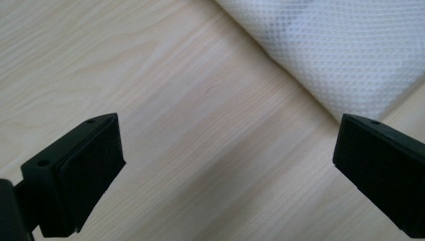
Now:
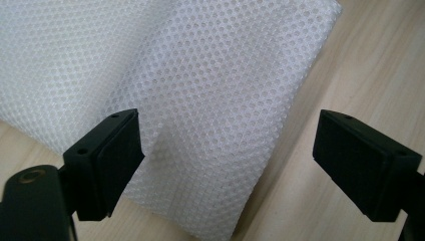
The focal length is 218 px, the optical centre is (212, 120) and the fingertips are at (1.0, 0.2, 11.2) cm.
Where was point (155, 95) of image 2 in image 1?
[327, 6]
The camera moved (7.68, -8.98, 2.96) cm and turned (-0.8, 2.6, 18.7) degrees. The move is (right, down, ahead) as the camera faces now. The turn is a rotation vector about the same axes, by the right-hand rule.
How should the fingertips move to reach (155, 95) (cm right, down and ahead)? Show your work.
Same point in image 1: (327, 6)
Lens distortion: small
Corrected for the turn = (327, 6) rotated by (0.8, -2.6, -18.7) degrees = (273, -25)
Shift in y = -25 − 95 = -120 px
Pixels from centre = -25 − 120 = -145 px
Depth = (focal length × move down − pixels from centre × move ahead) / shift = (218 × (-8.98) − (-145) × 2.96) / (-120) = (-1957.64 − (-429.2)) / (-120) = -1528.44 / (-120) = 12.7 cm
Right of the camera = (x − centre x) × depth / focal length = (155 − 212) × 12.7 / 218 = -3.3 cm
Down from the camera = (y − centre y) × depth / focal length = (95 − 120) × 12.7 / 218 = -1.5 cm
Offset = (right, down, depth) − fingertips = (-3.3, -1.5, 12.7) − (1.0, 0.2, 11.2) = (-4.3, -1.7, 1.5) cm
Between the fingers? no
